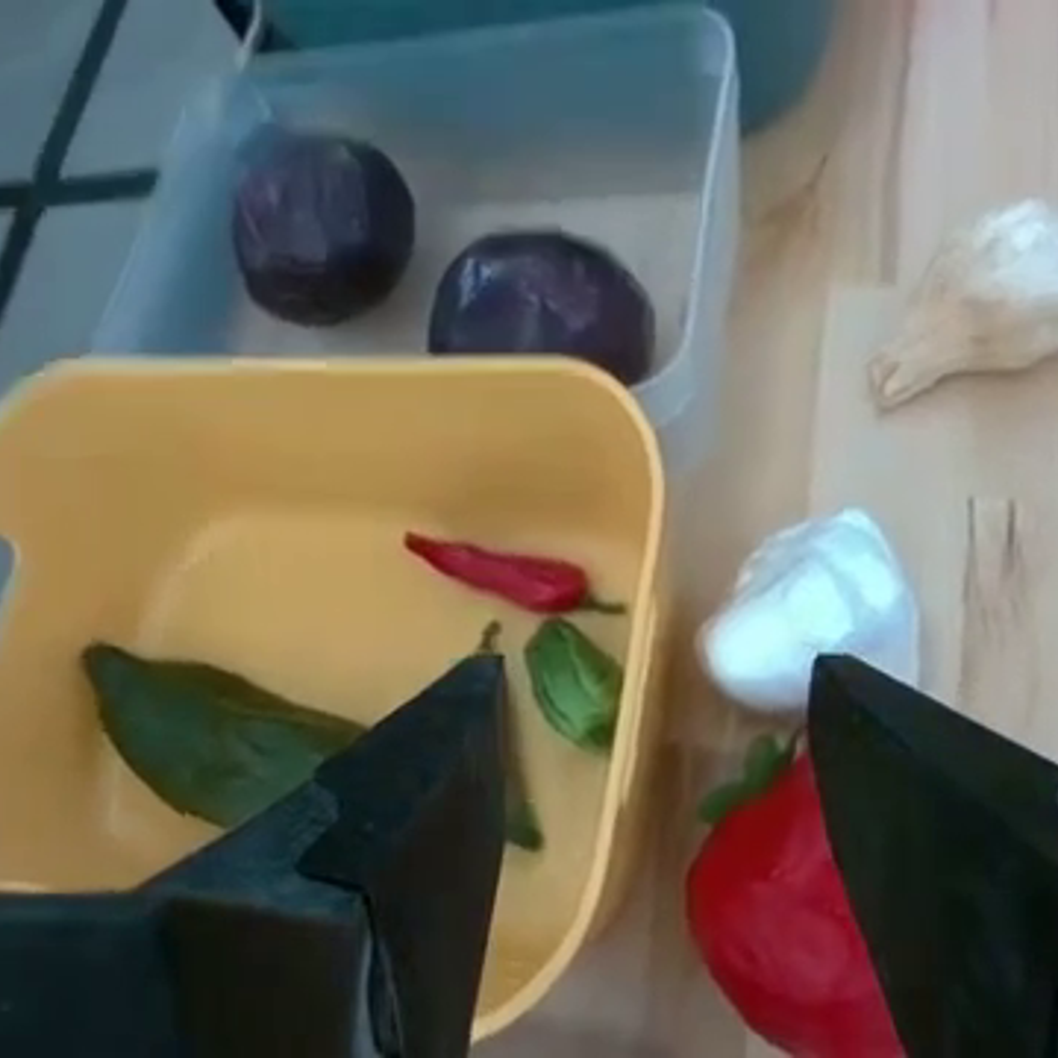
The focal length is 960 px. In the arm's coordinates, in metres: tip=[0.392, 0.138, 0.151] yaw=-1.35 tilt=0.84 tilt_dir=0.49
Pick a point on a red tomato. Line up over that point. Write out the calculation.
Red tomato: at (768, 900)
Spot straight below the gripper: (759, 832)
Error right in the picture ~ 0.001 m
Error up in the picture ~ -0.014 m
Picture right, in the arm's axes = (cos(yaw), sin(yaw)) = (cos(-1.35), sin(-1.35)) = (0.219, -0.976)
Picture up, in the arm's axes = (-sin(yaw), cos(yaw)) = (0.976, 0.219)
Move = error right * picture right + error up * picture up = 0.001 * (0.219, -0.976) + (-0.014) * (0.976, 0.219) = (-0.013, -0.004) m
Target = tip + move = (0.392, 0.138) + (-0.013, -0.004) = (0.379, 0.134) m
Distance to move = sqrt((-0.013)**2 + (-0.004)**2) = 0.014 m
Lined up already (within 0.02 m)? 0.014 < 0.02, so yes
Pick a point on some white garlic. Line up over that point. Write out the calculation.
White garlic: at (1009, 298)
Spot straight below the gripper: (759, 832)
Error right in the picture ~ 0.074 m
Error up in the picture ~ 0.133 m
Picture right, in the arm's axes = (cos(yaw), sin(yaw)) = (cos(-1.35), sin(-1.35)) = (0.219, -0.976)
Picture up, in the arm's axes = (-sin(yaw), cos(yaw)) = (0.976, 0.219)
Move = error right * picture right + error up * picture up = 0.074 * (0.219, -0.976) + 0.133 * (0.976, 0.219) = (0.146, -0.043) m
Target = tip + move = (0.392, 0.138) + (0.146, -0.043) = (0.538, 0.095) m
Distance to move = sqrt(0.146**2 + (-0.043)**2) = 0.152 m
Lined up already (within 0.02 m)? 0.152 >= 0.02, so no
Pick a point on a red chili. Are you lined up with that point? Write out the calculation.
Red chili: at (539, 583)
Spot straight below the gripper: (759, 832)
Error right in the picture ~ -0.062 m
Error up in the picture ~ 0.080 m
Picture right, in the arm's axes = (cos(yaw), sin(yaw)) = (cos(-1.35), sin(-1.35)) = (0.219, -0.976)
Picture up, in the arm's axes = (-sin(yaw), cos(yaw)) = (0.976, 0.219)
Move = error right * picture right + error up * picture up = -0.062 * (0.219, -0.976) + 0.080 * (0.976, 0.219) = (0.065, 0.078) m
Target = tip + move = (0.392, 0.138) + (0.065, 0.078) = (0.457, 0.216) m
Distance to move = sqrt(0.065**2 + 0.078**2) = 0.102 m
Lined up (within 0.02 m)? 0.102 >= 0.02, so no
